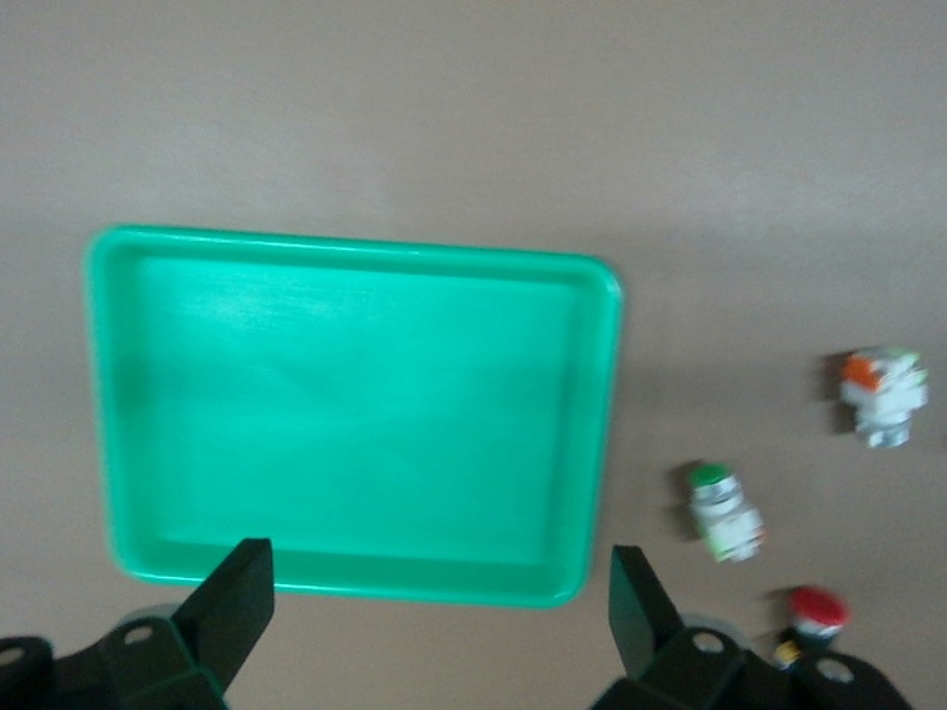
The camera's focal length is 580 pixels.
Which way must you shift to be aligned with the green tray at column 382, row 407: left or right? left
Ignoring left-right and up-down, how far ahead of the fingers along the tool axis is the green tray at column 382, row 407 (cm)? 24.1 cm
